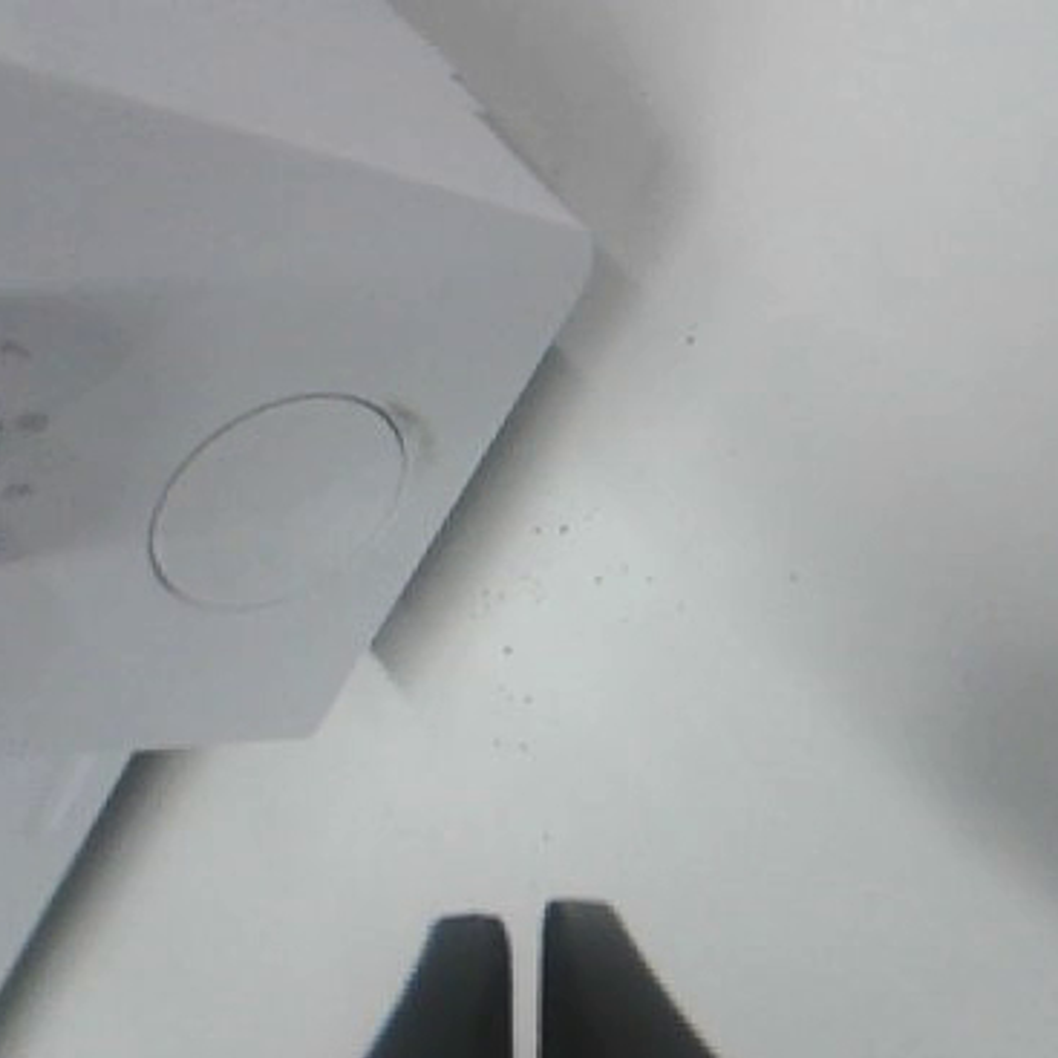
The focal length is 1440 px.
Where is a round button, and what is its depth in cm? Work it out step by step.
Pixel: (278, 500)
Endpoints: (162, 577), (393, 430)
Size in pixels = √((393 − 162)² + (577 − 430)²) = 274 px
Physical size ≈ 3.4 cm
Depth = focal length × physical size / size in pixels = 1440 × 3.4 / 274 = 17.9 cm
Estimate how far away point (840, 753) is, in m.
0.173
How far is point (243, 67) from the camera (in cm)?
15.9
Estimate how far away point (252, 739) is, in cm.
21.2
